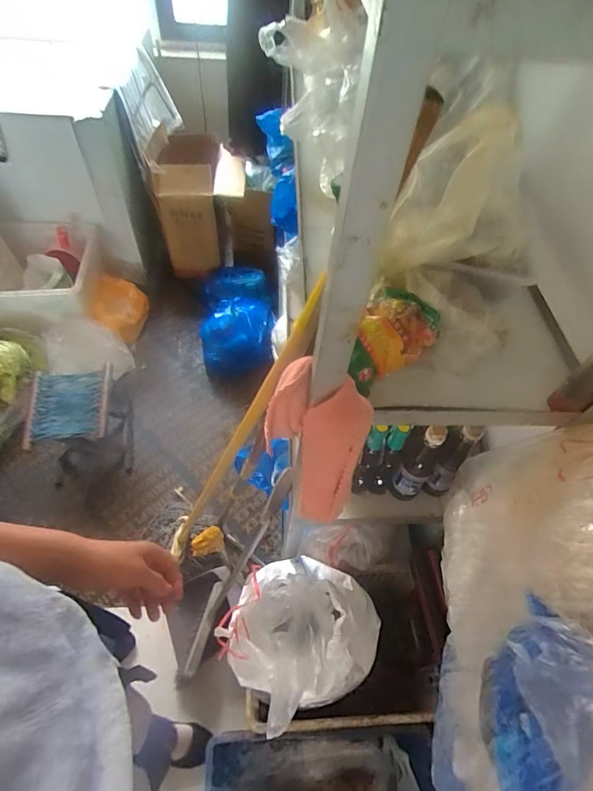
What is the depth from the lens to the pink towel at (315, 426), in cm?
60.5
